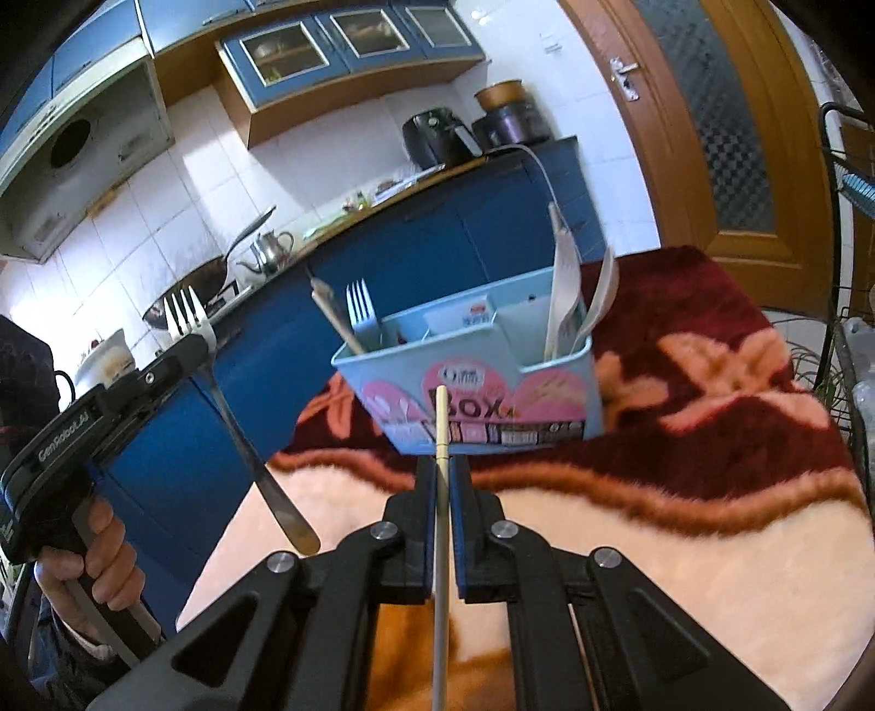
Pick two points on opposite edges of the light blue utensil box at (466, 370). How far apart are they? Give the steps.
Physical size ≈ 12.4 cm
Opposite edges: (446, 297), (490, 453)
Apparent size = √((490 - 446)² + (453 - 297)²) = 162 px
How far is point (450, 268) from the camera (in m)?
0.935
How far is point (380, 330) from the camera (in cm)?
27.6
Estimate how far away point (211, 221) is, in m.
0.917
